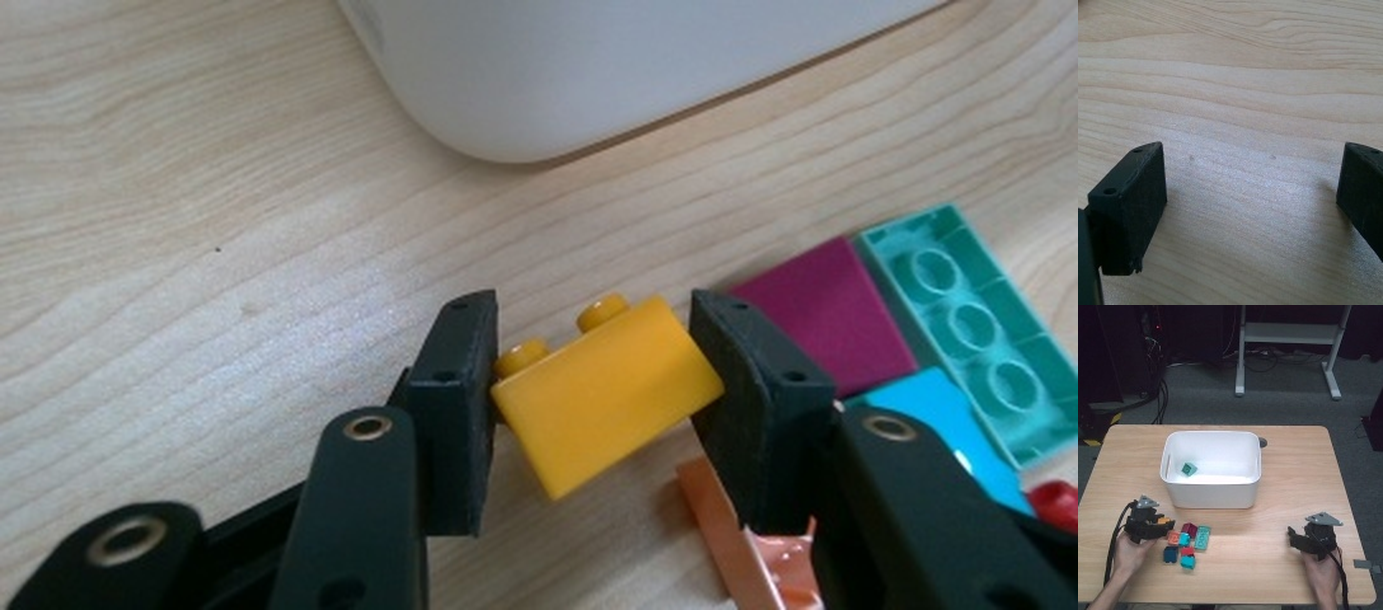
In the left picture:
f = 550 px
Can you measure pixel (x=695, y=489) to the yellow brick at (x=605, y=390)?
0.046 metres.
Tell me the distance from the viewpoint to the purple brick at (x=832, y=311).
0.116 metres.
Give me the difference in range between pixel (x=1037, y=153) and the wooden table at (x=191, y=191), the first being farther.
0.040 metres.
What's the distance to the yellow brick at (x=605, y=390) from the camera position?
0.086 metres.
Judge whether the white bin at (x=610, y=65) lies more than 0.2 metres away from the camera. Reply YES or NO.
NO.
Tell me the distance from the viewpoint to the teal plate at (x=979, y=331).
0.139 metres.
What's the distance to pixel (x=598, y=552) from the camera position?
0.118 metres.
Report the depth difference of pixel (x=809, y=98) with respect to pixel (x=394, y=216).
0.033 metres.
